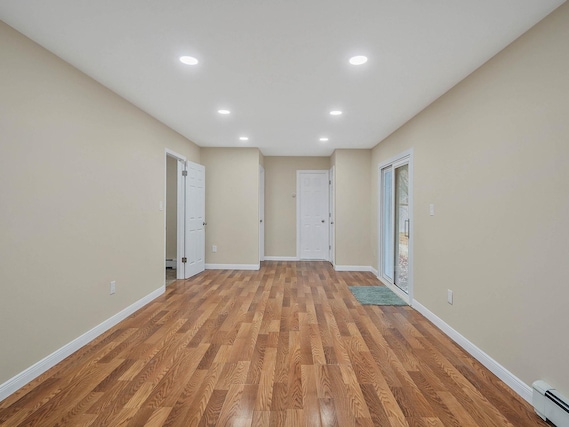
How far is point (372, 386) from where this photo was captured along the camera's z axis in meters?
1.97

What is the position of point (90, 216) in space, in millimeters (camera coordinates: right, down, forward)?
(-1763, 26, 2688)

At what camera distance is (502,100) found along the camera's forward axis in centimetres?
210

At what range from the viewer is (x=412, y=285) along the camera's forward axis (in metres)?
3.66

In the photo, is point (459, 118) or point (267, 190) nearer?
point (459, 118)

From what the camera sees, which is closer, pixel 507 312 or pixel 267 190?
pixel 507 312

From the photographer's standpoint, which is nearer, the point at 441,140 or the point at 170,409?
the point at 170,409

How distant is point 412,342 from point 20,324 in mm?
3034

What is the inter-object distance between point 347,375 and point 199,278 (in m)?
3.52

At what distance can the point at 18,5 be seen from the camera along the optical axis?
68.4 inches

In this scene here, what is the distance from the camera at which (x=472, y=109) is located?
8.09 ft

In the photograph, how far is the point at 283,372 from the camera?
2141 mm

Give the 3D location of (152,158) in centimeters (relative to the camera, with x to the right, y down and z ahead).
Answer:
(-172, -72, 384)

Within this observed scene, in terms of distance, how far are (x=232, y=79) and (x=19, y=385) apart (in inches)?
110

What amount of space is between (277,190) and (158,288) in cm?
346

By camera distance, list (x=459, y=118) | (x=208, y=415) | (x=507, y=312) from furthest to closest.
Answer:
(x=459, y=118) > (x=507, y=312) > (x=208, y=415)

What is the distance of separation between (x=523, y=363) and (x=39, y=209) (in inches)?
137

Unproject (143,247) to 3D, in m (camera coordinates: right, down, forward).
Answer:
(-1.73, 0.42, 3.62)

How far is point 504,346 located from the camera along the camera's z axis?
204cm

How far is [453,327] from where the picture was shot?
8.88ft

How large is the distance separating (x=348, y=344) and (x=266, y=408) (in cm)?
107

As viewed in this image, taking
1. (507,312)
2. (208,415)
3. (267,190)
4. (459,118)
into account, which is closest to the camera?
(208,415)

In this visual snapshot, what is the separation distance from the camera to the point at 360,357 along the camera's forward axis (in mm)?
2358
